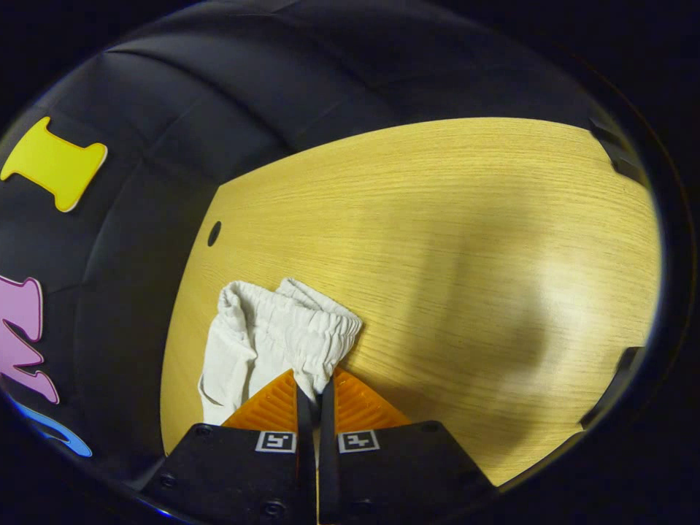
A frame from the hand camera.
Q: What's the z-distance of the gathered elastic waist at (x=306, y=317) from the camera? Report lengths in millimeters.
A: 133
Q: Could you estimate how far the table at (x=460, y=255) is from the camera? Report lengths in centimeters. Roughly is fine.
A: 12
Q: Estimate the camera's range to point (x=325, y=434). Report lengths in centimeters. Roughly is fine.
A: 7
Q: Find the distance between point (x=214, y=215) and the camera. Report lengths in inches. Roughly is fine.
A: 16
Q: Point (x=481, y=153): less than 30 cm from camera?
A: yes
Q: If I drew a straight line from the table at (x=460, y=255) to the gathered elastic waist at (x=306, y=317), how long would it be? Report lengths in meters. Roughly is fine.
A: 0.09
